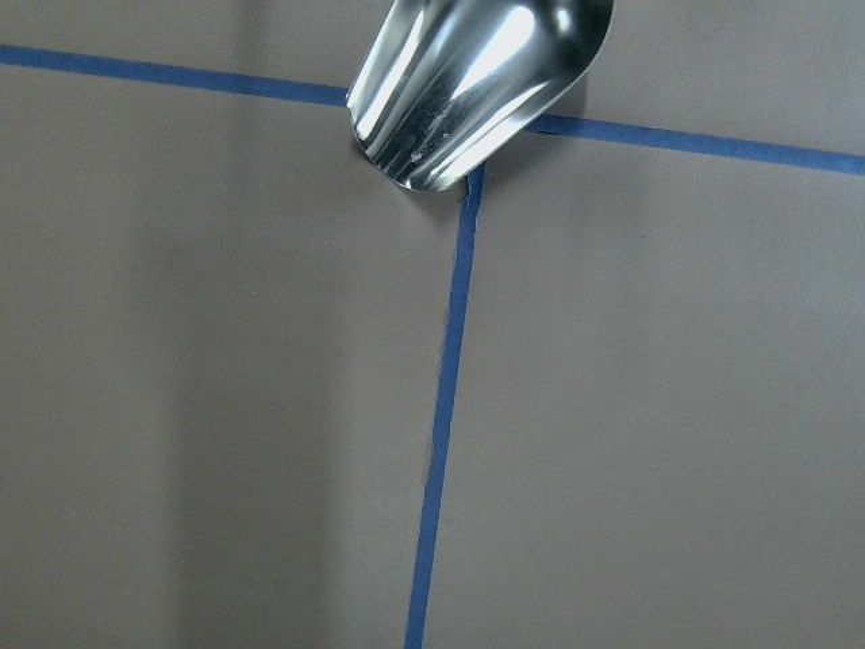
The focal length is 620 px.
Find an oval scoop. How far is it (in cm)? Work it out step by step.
Position in the image: (457, 73)
Endpoints: (349, 95), (560, 95)
Size in the image = 560 - 349 = 211 px
Physical size: about 10.7 cm
Distance = focal length * physical size / size in the image = 620 * 10.7 / 211 = 31.4 cm
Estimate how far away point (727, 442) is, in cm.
35.1
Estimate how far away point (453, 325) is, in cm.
34.4
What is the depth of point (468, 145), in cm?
31.8
